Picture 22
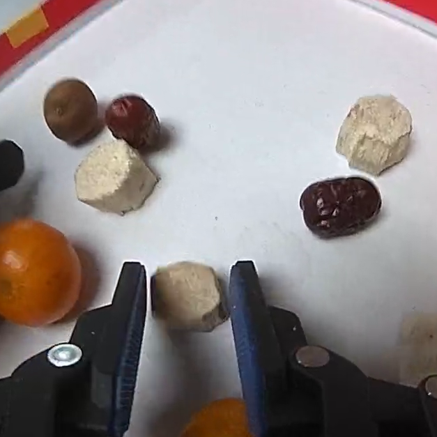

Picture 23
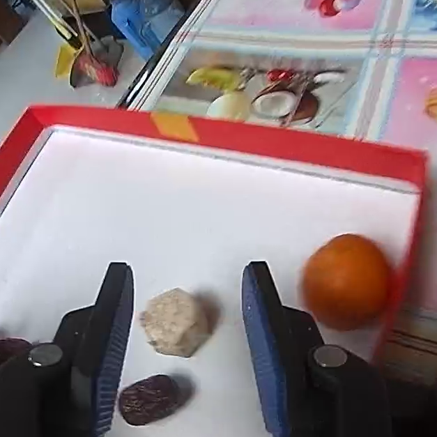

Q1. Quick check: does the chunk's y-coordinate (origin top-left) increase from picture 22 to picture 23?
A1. yes

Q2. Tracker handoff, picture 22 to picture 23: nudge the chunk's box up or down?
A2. down

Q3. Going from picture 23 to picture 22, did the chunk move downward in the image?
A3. no

